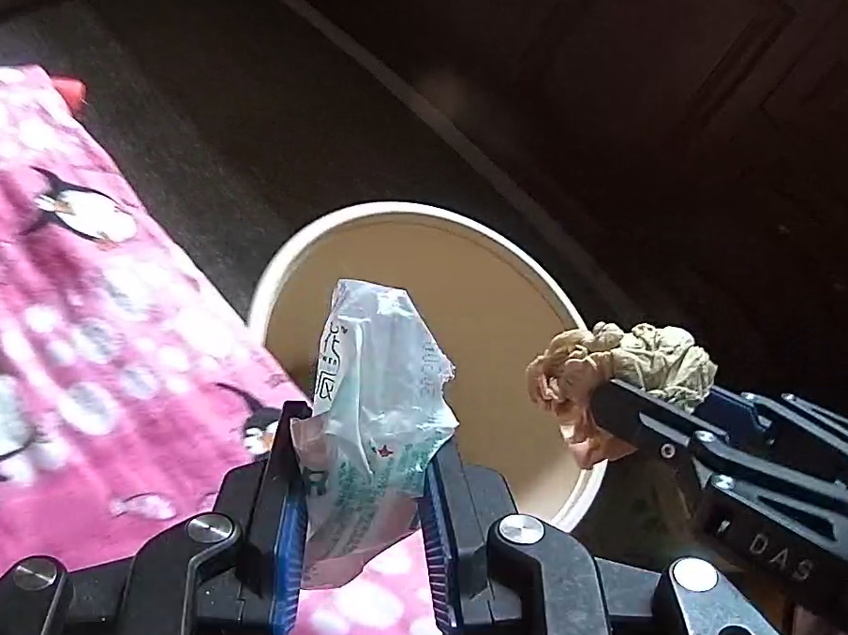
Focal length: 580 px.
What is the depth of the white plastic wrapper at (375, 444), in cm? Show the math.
Physical size ≈ 2.5 cm
Endpoints: (298, 422), (429, 461)
Size in pixels = √((429 − 298)² + (461 − 422)²) = 137 px
Distance from the camera = focal length × physical size ÷ size in pixels = 580 × 2.5 ÷ 137 = 10.6 cm
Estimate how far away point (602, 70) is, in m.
0.87
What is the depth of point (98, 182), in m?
0.26
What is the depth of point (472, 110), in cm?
109.5
